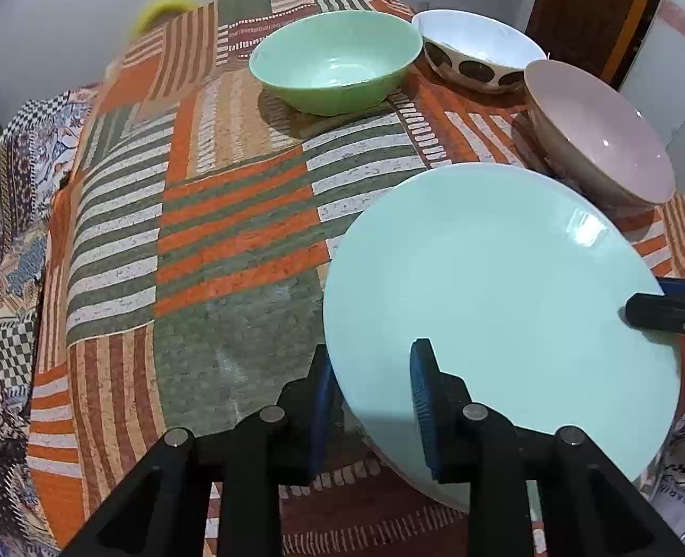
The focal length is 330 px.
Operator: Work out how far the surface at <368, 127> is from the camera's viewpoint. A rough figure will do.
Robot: Somewhere near 9 in.
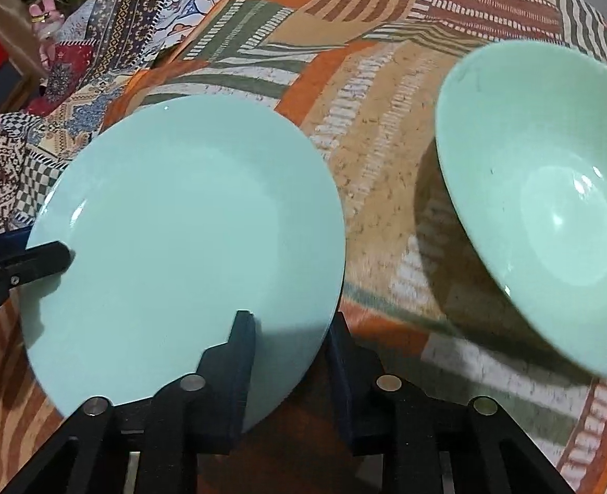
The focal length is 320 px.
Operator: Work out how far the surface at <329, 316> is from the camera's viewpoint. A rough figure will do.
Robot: Somewhere near 4 in.
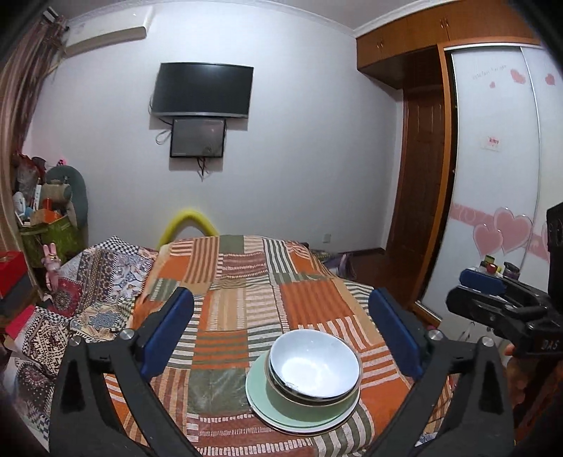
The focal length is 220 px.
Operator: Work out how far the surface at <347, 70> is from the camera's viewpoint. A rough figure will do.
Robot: Somewhere near 65 in.
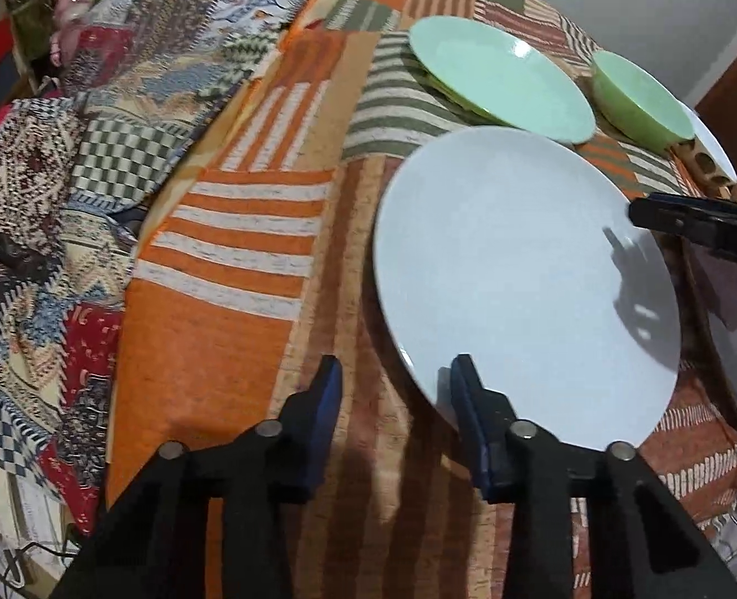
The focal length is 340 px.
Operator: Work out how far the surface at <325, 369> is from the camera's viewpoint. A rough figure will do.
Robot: Somewhere near 4 in.
